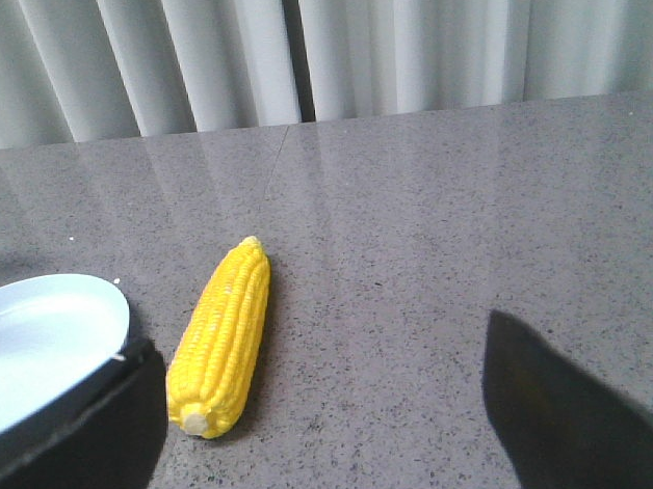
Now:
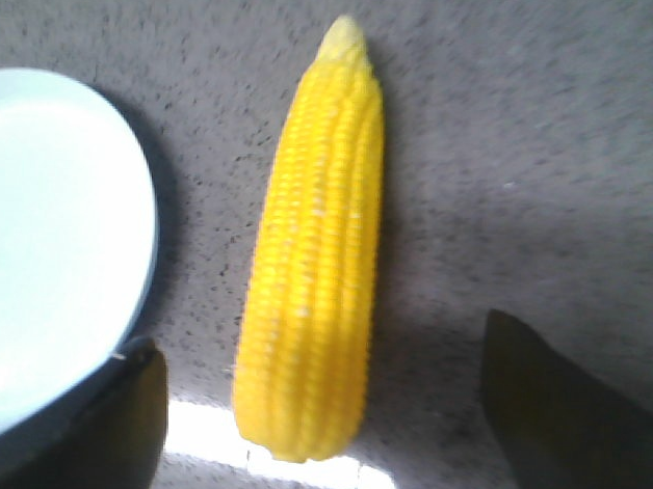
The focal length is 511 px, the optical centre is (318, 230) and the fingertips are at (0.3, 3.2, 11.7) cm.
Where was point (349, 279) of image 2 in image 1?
[241, 321]
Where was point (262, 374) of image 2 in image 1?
[187, 356]
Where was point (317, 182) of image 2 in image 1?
[228, 281]
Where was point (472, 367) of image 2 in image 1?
[320, 391]
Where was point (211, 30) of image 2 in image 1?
[177, 259]
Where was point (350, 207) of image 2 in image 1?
[245, 294]
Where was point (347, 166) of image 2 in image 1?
[246, 278]
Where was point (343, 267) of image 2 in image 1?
[239, 316]
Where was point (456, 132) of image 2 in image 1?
[313, 287]
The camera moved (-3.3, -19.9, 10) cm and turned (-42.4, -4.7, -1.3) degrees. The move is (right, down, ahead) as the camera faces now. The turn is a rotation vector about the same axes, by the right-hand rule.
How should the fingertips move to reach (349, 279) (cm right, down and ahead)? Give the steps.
In image 1: (241, 321)
Lens distortion: small
Corrected for the turn = (241, 321) rotated by (42.4, 4.7, 1.3) degrees = (279, -94)
Disparity in y = -94 − 279 = -373 px
Pixels from centre = -94 − 230 = -324 px
Depth = (focal length × move down − pixels from centre × move ahead) / disparity = (511 × (-19.9) − (-324) × 10) / (-373) = (-10168.9 − (-3240)) / (-373) = -6928.9 / (-373) = 18.6 cm
Right of the camera = (x − centre x) × depth / focal length = (349 − 318) × 18.6 / 511 = 1.1 cm
Down from the camera = (y − centre y) × depth / focal length = (279 − 230) × 18.6 / 511 = 1.8 cm
Offset = (right, down, depth) − fingertips = (1.1, 1.8, 18.6) − (0.3, 3.2, 11.7) = (0.8, -1.4, 6.9) cm
Would closing now pinch that exact spot? no
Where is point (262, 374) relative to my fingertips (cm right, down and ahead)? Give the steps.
In image 1: (187, 356)
Lens distortion: small
Corrected for the turn = (187, 356) rotated by (42.4, 4.7, 1.3) degrees = (223, -50)
Disparity in y = -50 − 374 = -424 px
Pixels from centre = -50 − 230 = -280 px
Depth = (focal length × move down − pixels from centre × move ahead) / disparity = (511 × (-19.9) − (-280) × 10) / (-424) = (-10168.9 − (-2800)) / (-424) = -7368.9 / (-424) = 17.4 cm
Right of the camera = (x − centre x) × depth / focal length = (262 − 318) × 17.4 / 511 = -1.9 cm
Down from the camera = (y − centre y) × depth / focal length = (374 − 230) × 17.4 / 511 = 4.9 cm
Offset = (right, down, depth) − fingertips = (-1.9, 4.9, 17.4) − (0.3, 3.2, 11.7) = (-2.2, 1.7, 5.7) cm
Would closing now pinch that exact spot? no
